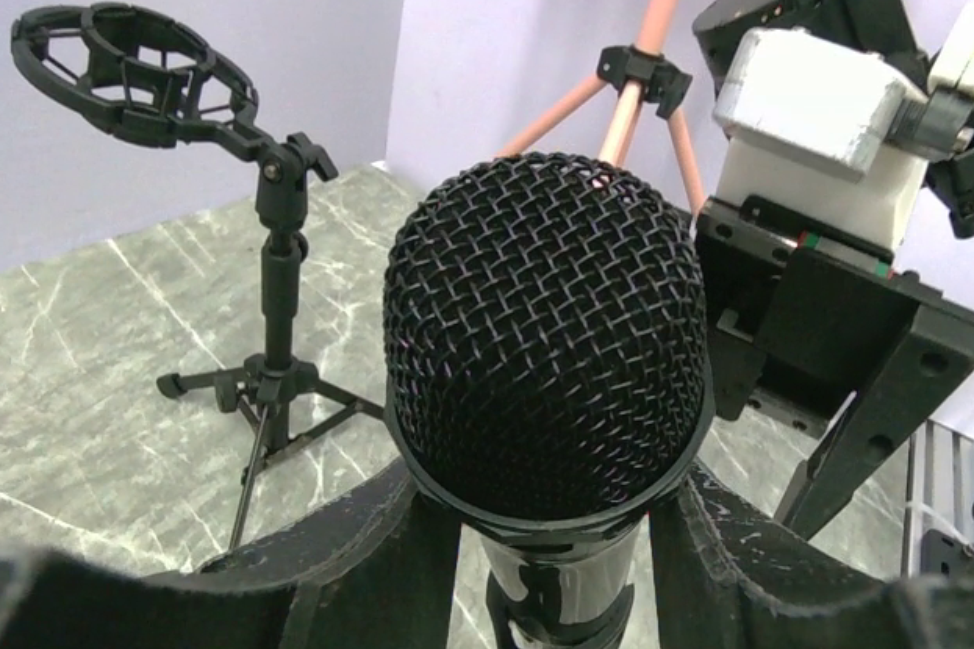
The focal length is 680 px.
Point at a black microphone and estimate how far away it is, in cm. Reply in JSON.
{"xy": [551, 408], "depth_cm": 9.2}
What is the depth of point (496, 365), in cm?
9.0
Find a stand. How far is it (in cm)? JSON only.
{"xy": [633, 69], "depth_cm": 45.9}
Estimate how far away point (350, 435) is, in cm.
48.0
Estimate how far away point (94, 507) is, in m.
0.382
